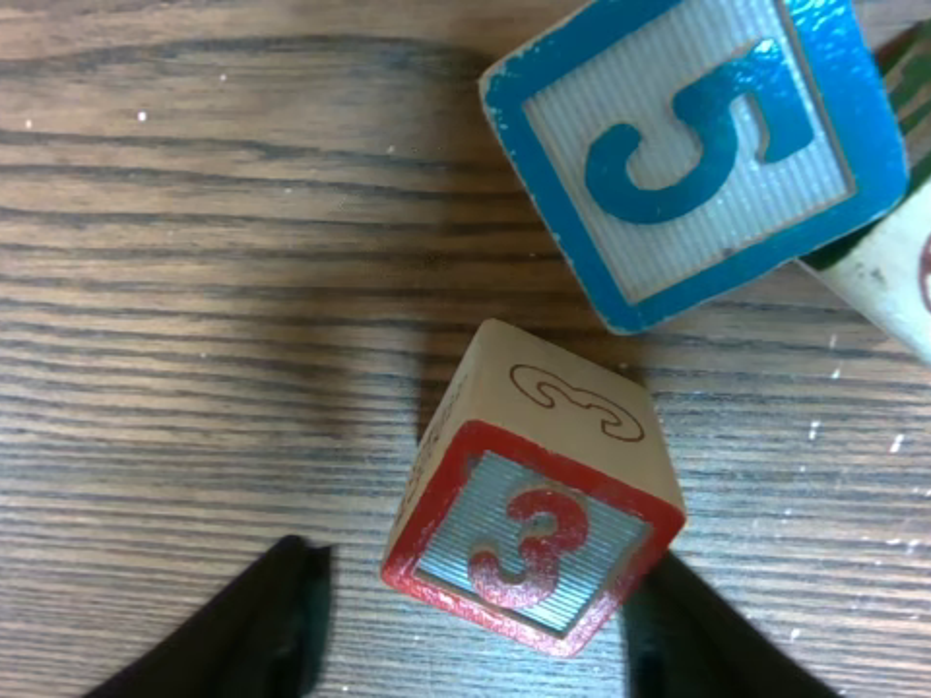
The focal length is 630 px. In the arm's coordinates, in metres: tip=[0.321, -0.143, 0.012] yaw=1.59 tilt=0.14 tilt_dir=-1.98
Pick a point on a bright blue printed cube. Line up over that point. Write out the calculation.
Bright blue printed cube: at (691, 113)
Where the gripper would land: (448, 573)
Error right in the picture ≈ 0.023 m
Error up in the picture ≈ 0.066 m
Picture right, in the arm's axes = (cos(yaw), sin(yaw)) = (cos(1.59), sin(1.59)) = (-0.019, 1.000)
Picture up, in the arm's axes = (-sin(yaw), cos(yaw)) = (-1.000, -0.019)
Move = error right × picture right + error up × picture up = 0.023 × (-0.019, 1.000) + 0.066 × (-1.000, -0.019) = (-0.066, 0.022) m
Target = tip + move = (0.321, -0.143) + (-0.066, 0.022) = (0.255, -0.121) m
Distance to move = √((-0.066)² + 0.022²) = 0.070 m
Lined up to begin with (within 0.02 m)? 0.070 ≥ 0.02, so no
